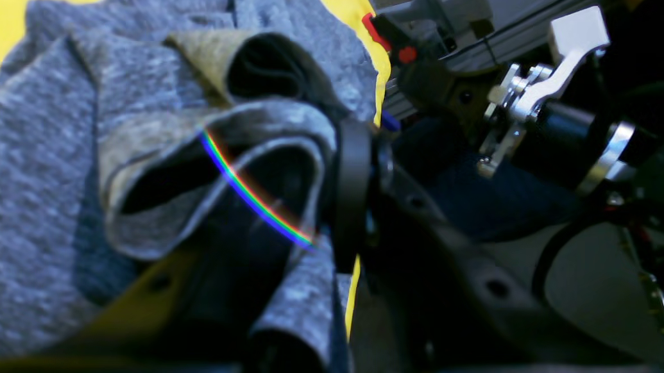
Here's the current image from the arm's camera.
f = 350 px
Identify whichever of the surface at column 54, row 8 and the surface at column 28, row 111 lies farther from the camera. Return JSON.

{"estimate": "surface at column 54, row 8"}

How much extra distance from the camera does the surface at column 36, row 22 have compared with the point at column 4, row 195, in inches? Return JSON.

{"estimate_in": 0.9}

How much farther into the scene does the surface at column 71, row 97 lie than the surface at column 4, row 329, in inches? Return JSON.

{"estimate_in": 0.9}

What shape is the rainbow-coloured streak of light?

A thin, slightly curved line

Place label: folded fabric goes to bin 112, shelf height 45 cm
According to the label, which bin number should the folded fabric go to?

Bin 112

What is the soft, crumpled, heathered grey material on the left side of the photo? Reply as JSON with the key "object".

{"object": "fabric"}

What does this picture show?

A close-up of crumpled grey fabric on a yellow-edged surface, with a dark gripper in front, a thin rainbow streak of light across the cloth, and metal equipment and cables in the background.

